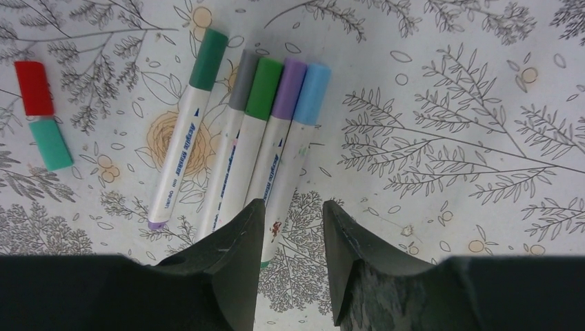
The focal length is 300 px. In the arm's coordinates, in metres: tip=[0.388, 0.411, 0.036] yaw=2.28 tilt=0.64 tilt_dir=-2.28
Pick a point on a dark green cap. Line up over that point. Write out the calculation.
Dark green cap: at (210, 55)
Where the gripper would land: (299, 188)
Offset right in the picture: about -0.045 m
Offset up in the picture: about 0.075 m
Picture right, in the arm's axes = (cos(yaw), sin(yaw)) = (cos(2.28), sin(2.28)) = (-0.651, 0.759)
Picture up, in the arm's axes = (-sin(yaw), cos(yaw)) = (-0.759, -0.651)
Move = offset right * picture right + offset up * picture up = -0.045 * (-0.651, 0.759) + 0.075 * (-0.759, -0.651) = (-0.028, -0.083) m
Goal = tip + move = (0.388, 0.411) + (-0.028, -0.083) = (0.360, 0.328) m
Distance to move = sqrt((-0.028)^2 + (-0.083)^2) = 0.088 m
Lined up before the move (within 0.02 m)? 0.088 >= 0.02, so no
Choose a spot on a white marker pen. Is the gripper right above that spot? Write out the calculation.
White marker pen: at (295, 68)
Where the gripper would land: (299, 188)
Offset right in the picture: about -0.001 m
Offset up in the picture: about 0.067 m
Picture right, in the arm's axes = (cos(yaw), sin(yaw)) = (cos(2.28), sin(2.28)) = (-0.651, 0.759)
Picture up, in the arm's axes = (-sin(yaw), cos(yaw)) = (-0.759, -0.651)
Move = offset right * picture right + offset up * picture up = -0.001 * (-0.651, 0.759) + 0.067 * (-0.759, -0.651) = (-0.050, -0.044) m
Goal = tip + move = (0.388, 0.411) + (-0.050, -0.044) = (0.338, 0.367) m
Distance to move = sqrt((-0.050)^2 + (-0.044)^2) = 0.067 m
Lined up (within 0.02 m)? 0.067 >= 0.02, so no
